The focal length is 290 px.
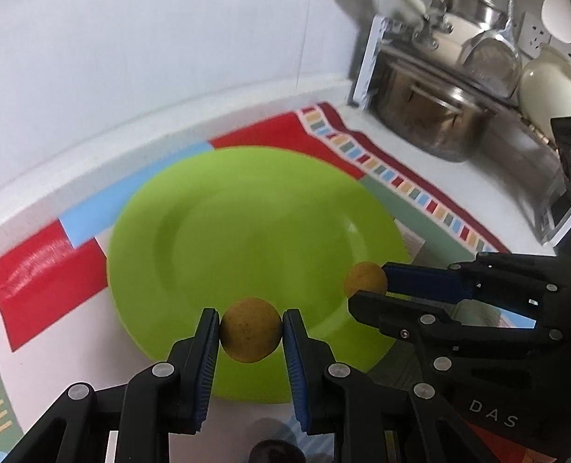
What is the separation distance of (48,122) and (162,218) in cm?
12.0

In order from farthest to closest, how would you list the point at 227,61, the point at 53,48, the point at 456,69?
the point at 456,69 → the point at 227,61 → the point at 53,48

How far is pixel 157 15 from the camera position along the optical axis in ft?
0.516

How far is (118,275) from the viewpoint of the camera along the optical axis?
15.5 cm

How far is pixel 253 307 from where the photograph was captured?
11.4 cm

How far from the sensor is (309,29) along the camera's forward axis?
28.7 cm

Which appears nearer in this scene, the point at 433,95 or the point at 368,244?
the point at 368,244

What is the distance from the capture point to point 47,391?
0.355 feet

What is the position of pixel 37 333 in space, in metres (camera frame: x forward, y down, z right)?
(0.129, 0.068, -0.166)

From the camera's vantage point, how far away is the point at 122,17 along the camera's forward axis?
0.450 ft

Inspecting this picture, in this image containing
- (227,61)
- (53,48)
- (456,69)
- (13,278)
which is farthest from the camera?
(456,69)

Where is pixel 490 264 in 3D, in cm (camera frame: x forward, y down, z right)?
(13.2, 1.7, 11.8)

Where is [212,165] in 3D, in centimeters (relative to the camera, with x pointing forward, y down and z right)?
(24.2, -5.9, -6.4)

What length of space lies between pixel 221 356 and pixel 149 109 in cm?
20.6

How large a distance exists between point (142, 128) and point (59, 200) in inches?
3.73

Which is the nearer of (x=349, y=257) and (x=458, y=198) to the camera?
(x=349, y=257)

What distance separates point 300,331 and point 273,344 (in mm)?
16

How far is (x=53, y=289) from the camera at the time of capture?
0.151 metres

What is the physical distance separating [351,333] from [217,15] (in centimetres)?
27.5

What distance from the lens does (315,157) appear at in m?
0.303

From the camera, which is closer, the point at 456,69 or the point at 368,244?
the point at 368,244

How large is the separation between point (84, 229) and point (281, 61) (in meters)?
0.275

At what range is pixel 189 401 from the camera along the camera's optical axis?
0.205ft
